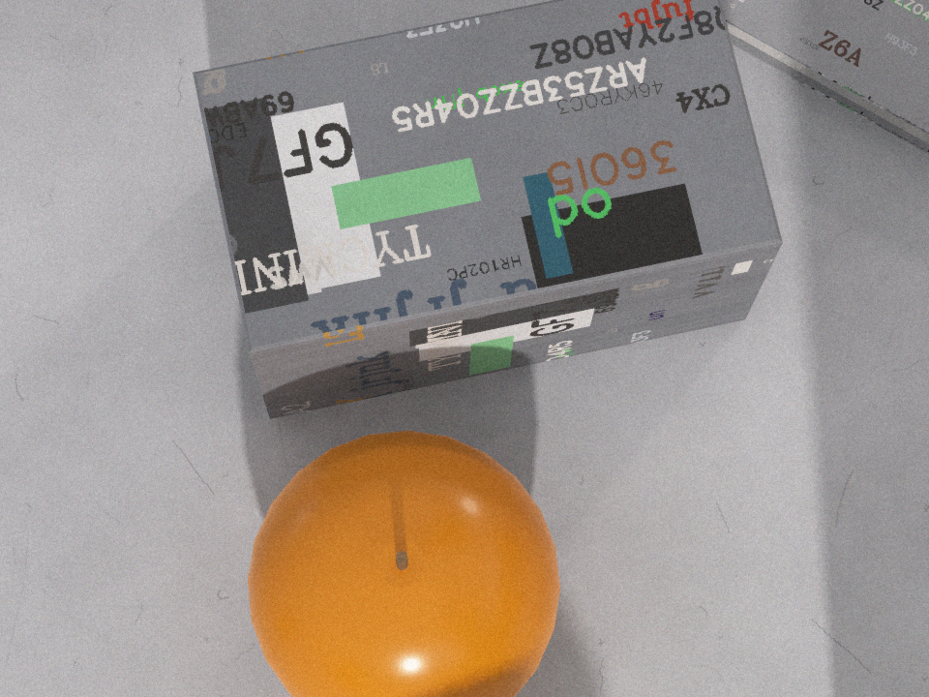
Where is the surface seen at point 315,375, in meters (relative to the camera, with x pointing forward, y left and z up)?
(0.567, 0.034, -0.006)

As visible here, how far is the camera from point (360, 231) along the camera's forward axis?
540 mm

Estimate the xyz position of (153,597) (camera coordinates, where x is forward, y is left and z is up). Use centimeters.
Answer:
(59.0, 7.5, -6.0)

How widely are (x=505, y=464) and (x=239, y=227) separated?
0.100 metres

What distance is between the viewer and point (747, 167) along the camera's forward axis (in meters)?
0.544

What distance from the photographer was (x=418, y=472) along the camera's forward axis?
538 mm

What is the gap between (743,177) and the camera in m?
0.544

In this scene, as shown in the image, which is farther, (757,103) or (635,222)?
(757,103)

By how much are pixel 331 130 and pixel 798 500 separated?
0.489 feet

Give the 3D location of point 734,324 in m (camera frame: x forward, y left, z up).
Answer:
(0.608, -0.067, 0.006)

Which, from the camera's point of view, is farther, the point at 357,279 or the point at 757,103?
the point at 757,103

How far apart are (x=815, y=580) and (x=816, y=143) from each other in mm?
110

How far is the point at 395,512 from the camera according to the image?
531mm

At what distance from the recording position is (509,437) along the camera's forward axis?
600 mm

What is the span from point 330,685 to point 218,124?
12.6 centimetres

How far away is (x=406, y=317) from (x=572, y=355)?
3.13 inches

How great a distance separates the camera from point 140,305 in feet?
1.993

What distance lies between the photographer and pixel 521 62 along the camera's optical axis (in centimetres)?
54.9

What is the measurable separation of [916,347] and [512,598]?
13.6 centimetres

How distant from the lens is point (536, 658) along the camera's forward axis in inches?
21.55

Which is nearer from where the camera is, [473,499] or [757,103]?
[473,499]
